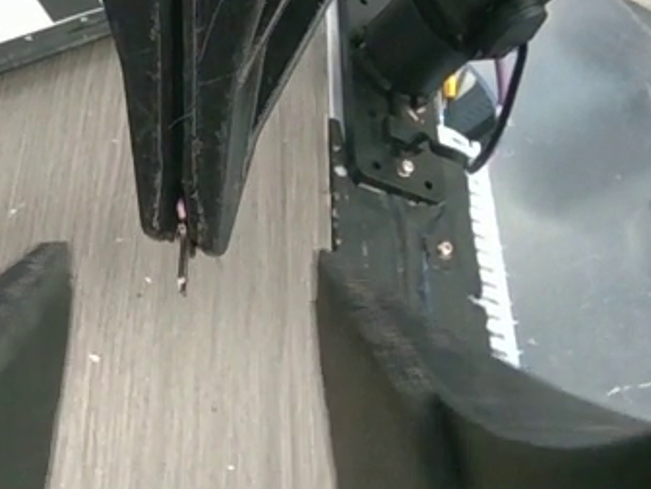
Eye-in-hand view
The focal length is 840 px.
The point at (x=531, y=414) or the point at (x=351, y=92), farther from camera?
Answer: The point at (x=351, y=92)
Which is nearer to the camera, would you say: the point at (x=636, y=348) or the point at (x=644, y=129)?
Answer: The point at (x=636, y=348)
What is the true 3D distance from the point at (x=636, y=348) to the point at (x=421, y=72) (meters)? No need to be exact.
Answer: Approx. 0.23 m
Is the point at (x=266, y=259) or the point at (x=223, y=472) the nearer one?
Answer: The point at (x=223, y=472)
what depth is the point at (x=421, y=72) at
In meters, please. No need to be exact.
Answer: Approx. 0.54 m
